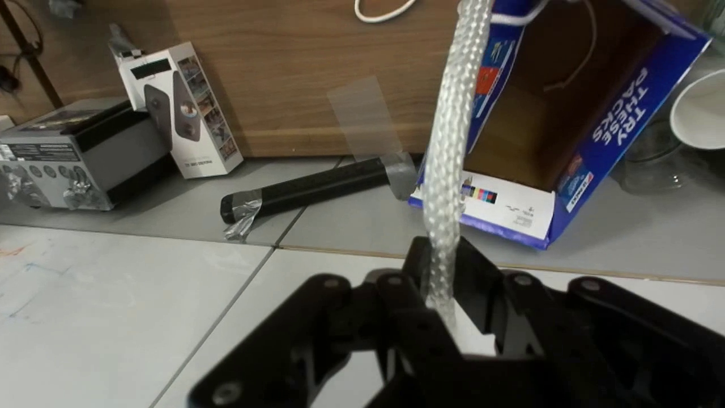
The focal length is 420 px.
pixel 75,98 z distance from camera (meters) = 0.898
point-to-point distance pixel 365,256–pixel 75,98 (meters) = 0.780
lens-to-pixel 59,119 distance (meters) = 0.746
